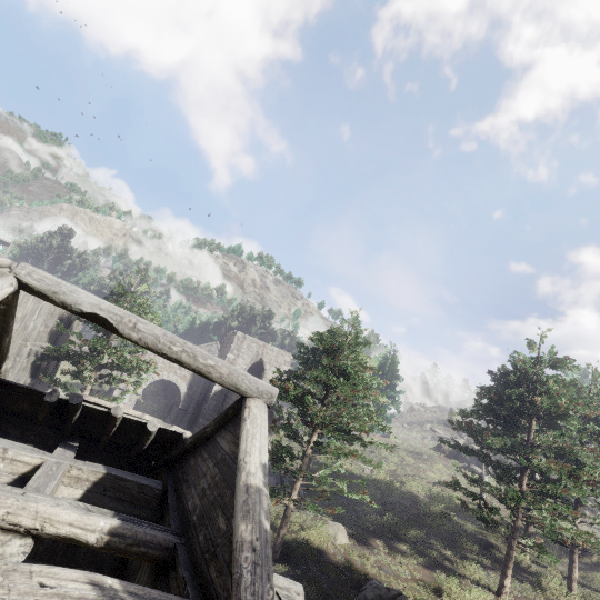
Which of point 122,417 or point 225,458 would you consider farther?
point 122,417

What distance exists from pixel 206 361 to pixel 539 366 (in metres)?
18.2

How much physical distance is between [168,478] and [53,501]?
10.3ft

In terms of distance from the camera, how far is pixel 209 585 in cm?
477

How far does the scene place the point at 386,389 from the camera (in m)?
41.7

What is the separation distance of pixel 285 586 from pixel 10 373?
15.5m

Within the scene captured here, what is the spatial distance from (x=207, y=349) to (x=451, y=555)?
1684 inches

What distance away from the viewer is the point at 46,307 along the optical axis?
1648 cm

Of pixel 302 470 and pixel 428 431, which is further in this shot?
pixel 428 431

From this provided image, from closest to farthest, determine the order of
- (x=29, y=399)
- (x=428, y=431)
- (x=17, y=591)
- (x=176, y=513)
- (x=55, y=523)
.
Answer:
(x=17, y=591)
(x=55, y=523)
(x=176, y=513)
(x=29, y=399)
(x=428, y=431)

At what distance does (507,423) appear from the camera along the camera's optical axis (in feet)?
57.6

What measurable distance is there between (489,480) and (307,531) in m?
32.6

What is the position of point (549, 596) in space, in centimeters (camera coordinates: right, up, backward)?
(1183, -1406, -1798)

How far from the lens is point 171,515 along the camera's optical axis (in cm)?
696

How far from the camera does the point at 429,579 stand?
16299 millimetres

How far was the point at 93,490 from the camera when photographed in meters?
7.39

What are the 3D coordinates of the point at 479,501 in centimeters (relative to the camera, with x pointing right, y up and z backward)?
(1455, -1638, -3022)

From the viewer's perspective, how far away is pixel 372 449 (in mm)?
41411

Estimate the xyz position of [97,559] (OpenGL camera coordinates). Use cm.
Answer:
(-528, -672, -948)

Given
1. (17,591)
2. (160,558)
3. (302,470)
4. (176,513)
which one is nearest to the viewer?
(17,591)

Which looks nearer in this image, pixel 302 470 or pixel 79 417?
pixel 79 417

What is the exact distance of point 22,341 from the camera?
1596 cm

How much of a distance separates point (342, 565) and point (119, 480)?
1143 centimetres
